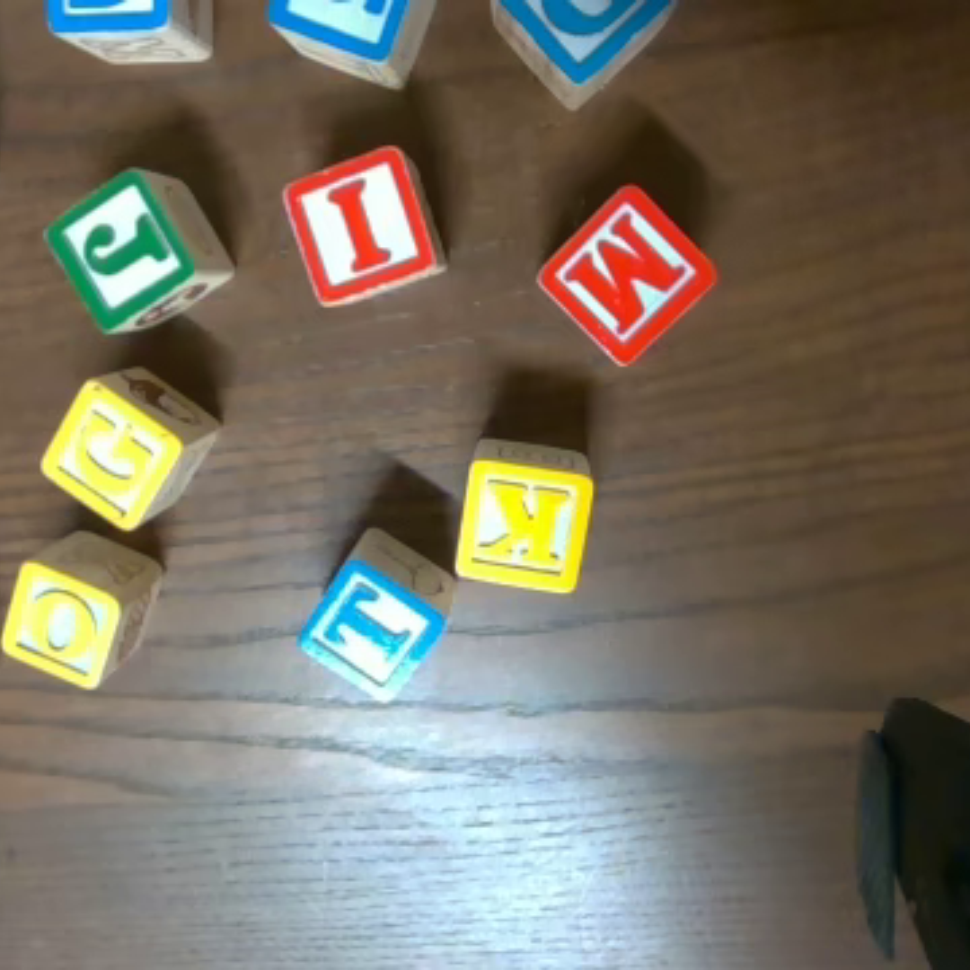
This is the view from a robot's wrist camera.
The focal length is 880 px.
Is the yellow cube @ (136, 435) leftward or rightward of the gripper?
left
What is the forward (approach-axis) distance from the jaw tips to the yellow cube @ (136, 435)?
Looks like 0.135m.
